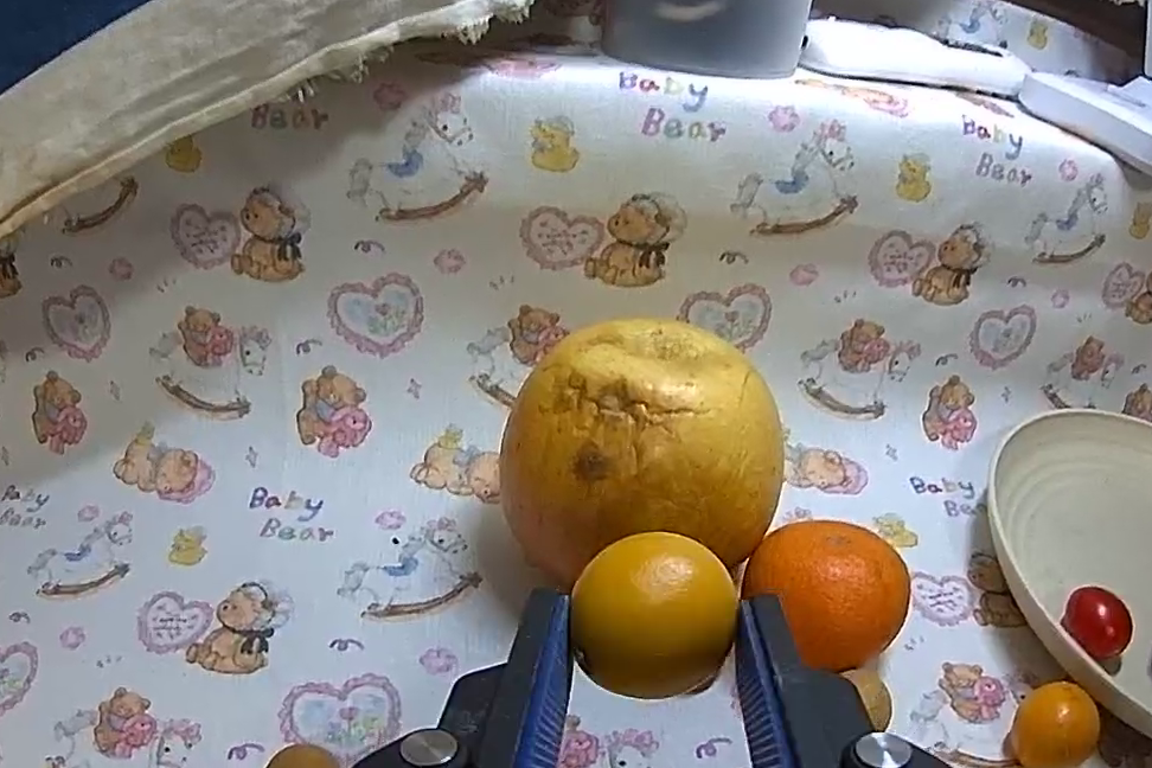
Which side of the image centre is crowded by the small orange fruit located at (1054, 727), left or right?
right
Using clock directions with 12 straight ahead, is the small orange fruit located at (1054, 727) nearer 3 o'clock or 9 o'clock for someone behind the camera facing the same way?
3 o'clock
